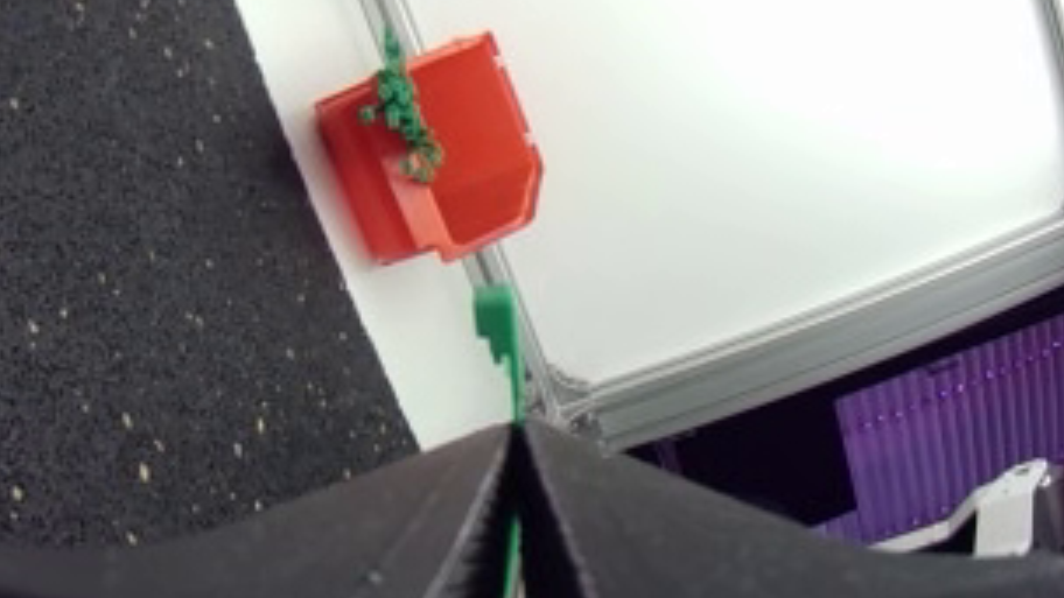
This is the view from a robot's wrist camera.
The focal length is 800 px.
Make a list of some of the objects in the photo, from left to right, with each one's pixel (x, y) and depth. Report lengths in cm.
- green plastic plant: [397, 106]; 44.3 cm
- red plastic bin: [484, 190]; 71.4 cm

